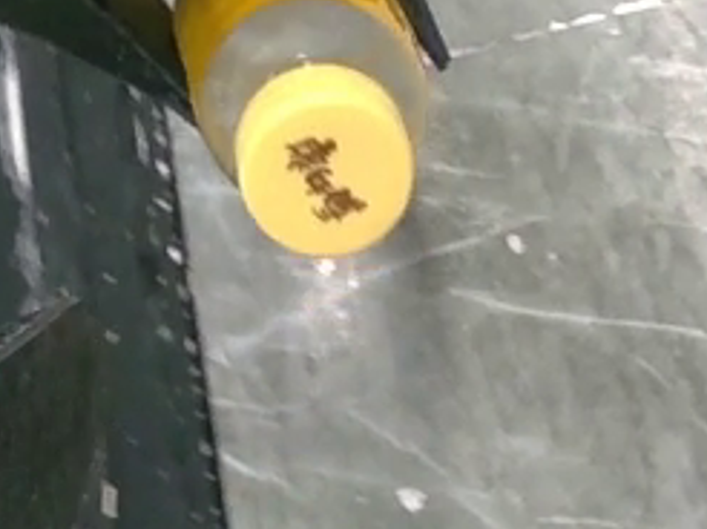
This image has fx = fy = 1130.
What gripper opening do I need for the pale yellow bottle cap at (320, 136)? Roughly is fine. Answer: Something like 29 mm.
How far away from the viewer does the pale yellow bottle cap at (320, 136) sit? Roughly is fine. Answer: That's 185 mm.
